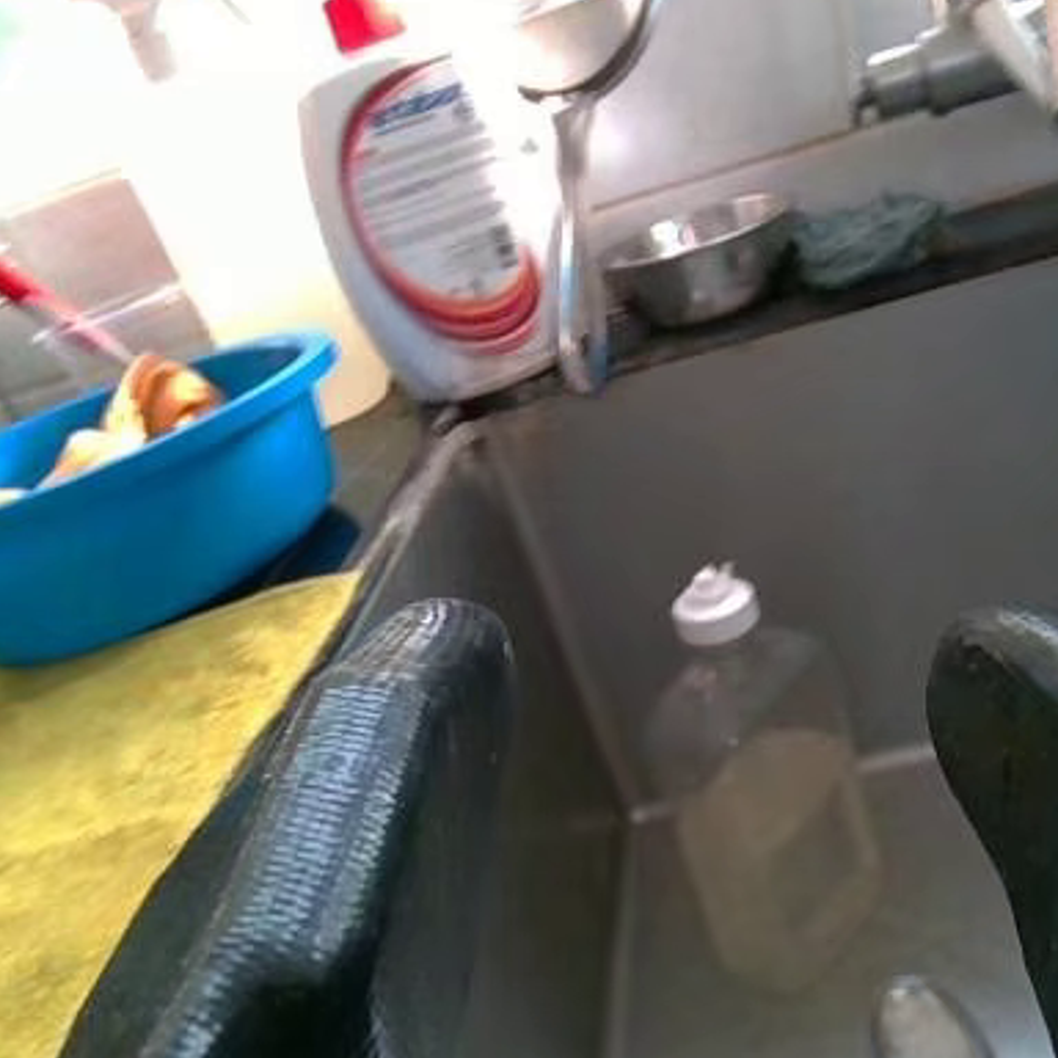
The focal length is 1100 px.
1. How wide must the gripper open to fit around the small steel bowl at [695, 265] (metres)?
About 0.074 metres.
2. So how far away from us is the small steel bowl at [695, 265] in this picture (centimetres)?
About 43.3 centimetres.
